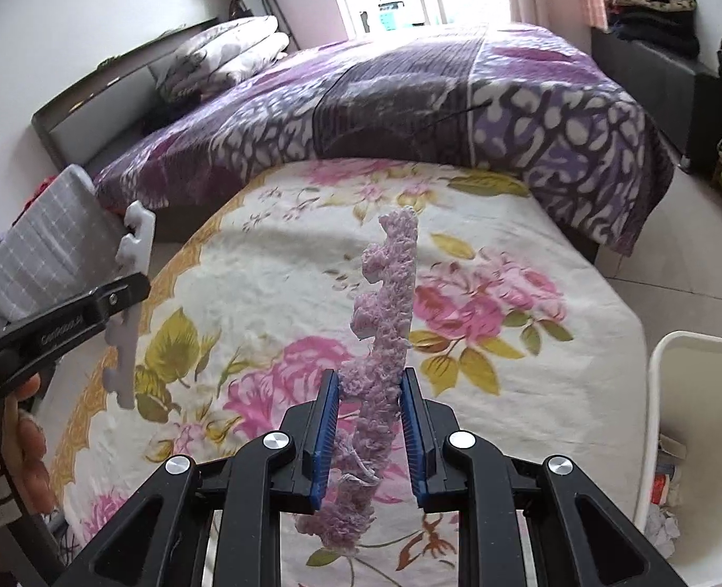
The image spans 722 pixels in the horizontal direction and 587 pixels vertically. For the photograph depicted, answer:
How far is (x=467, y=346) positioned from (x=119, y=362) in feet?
0.825

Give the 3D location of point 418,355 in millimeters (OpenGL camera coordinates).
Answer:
(44, -48, -248)

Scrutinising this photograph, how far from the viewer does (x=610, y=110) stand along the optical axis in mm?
294

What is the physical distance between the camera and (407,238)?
138 millimetres

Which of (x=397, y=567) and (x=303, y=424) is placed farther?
(x=397, y=567)

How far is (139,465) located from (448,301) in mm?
348

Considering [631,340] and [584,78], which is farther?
[584,78]

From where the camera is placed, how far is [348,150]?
1.635 ft

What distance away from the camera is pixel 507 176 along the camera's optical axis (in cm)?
38.0

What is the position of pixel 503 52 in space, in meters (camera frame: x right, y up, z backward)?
(0.300, 0.520, -0.505)

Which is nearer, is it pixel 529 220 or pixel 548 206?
pixel 529 220

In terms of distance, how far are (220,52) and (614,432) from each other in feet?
6.185

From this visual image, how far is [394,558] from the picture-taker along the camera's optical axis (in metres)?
0.155

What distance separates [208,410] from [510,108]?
51.4cm

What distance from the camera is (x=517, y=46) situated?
1.831ft

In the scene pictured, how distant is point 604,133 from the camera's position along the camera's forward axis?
1.000 feet

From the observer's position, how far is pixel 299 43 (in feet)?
6.800
